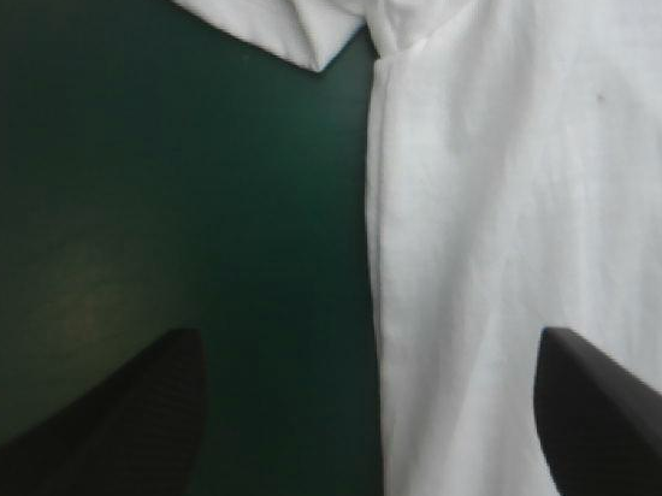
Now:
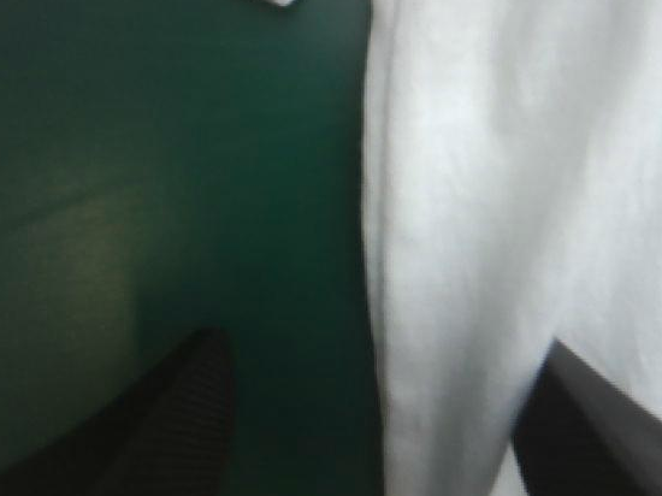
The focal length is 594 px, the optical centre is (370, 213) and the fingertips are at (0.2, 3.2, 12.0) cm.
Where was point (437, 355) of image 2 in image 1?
[418, 303]
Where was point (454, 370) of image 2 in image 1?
[429, 310]
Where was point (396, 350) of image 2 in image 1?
[388, 299]
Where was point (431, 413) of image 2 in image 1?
[415, 345]
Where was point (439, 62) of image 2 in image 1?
[414, 105]
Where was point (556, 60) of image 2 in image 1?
[485, 104]
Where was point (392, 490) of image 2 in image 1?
[387, 406]
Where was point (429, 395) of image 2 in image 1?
[412, 332]
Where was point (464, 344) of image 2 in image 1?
[435, 293]
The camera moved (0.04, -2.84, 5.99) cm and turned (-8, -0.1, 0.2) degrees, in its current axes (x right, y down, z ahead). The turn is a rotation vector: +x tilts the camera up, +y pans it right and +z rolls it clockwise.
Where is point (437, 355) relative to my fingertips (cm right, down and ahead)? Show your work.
In image 1: (418, 303)
Lens distortion: small
Without the rotation = (418, 303) rotated by (8, 0.1, -0.2) degrees = (419, 219)
Disparity in y = 219 - 355 = -136 px
Pixels from centre = 219 - 213 = 6 px
Depth = (focal length * move down - pixels from centre * move ahead) / disparity = (594 * (-2.84) - 6 * 5.99) / (-136) = (-1686.96 - 35.94) / (-136) = -1722.9 / (-136) = 12.7 cm
Right of the camera = (x - centre x) * depth / focal length = (437 - 370) * 12.7 / 594 = 1.4 cm
Down from the camera = (y - centre y) * depth / focal length = (355 - 213) * 12.7 / 594 = 3.0 cm
Offset = (right, down, depth) - fingertips = (1.4, 3.0, 12.7) - (0.2, 3.2, 12.0) = (1.2, -0.2, 0.7) cm
Between the fingers? maybe
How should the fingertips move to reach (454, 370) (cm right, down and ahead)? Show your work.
In image 1: (429, 310)
Lens distortion: small
Without the rotation = (429, 310) rotated by (8, 0.1, -0.2) degrees = (429, 226)
Disparity in y = 226 - 370 = -144 px
Pixels from centre = 226 - 213 = 13 px
Depth = (focal length * move down - pixels from centre * move ahead) / disparity = (594 * (-2.84) - 13 * 5.99) / (-144) = (-1686.96 - 77.87) / (-144) = -1764.83 / (-144) = 12.3 cm
Right of the camera = (x - centre x) * depth / focal length = (454 - 370) * 12.3 / 594 = 1.7 cm
Down from the camera = (y - centre y) * depth / focal length = (370 - 213) * 12.3 / 594 = 3.3 cm
Offset = (right, down, depth) - fingertips = (1.7, 3.3, 12.3) - (0.2, 3.2, 12.0) = (1.5, 0.1, 0.3) cm
Between the fingers? yes
